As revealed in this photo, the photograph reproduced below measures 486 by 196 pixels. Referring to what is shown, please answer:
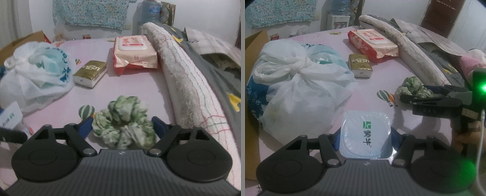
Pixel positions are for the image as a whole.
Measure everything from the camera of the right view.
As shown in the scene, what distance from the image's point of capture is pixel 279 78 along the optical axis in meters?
0.12

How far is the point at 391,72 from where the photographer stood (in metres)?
0.32

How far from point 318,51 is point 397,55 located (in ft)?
0.88

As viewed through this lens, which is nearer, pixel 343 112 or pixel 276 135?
pixel 276 135

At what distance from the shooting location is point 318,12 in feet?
3.62

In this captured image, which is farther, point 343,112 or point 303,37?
point 303,37

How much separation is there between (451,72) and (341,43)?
0.49 meters

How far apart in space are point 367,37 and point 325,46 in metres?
0.18

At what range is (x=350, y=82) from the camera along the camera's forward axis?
0.690 feet

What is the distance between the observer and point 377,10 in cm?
142.4

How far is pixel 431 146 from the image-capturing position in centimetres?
7.5

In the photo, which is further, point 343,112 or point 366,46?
point 366,46

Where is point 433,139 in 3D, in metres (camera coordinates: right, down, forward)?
(0.058, 0.031, 0.083)

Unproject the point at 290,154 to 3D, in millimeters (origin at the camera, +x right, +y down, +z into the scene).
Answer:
(-52, 35, 59)

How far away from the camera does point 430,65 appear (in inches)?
11.34

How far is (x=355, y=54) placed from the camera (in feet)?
0.97

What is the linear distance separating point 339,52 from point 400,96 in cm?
24.3
